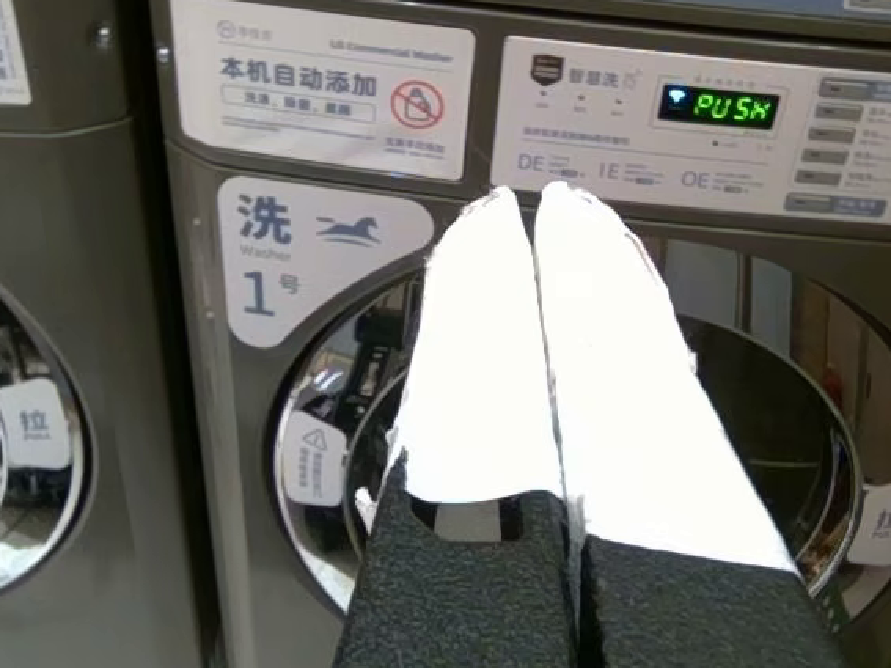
How long is the label at column 326, row 88 in reality in cm? Answer in a sentence.
Answer:
The true length of the label at column 326, row 88, not its pixel size, is 19.0 cm.
Could you estimate how far the label at column 326, row 88 is from the camera in cm? Answer in a sentence.
Answer:
The range from the camera to the label at column 326, row 88 is 64.3 cm.
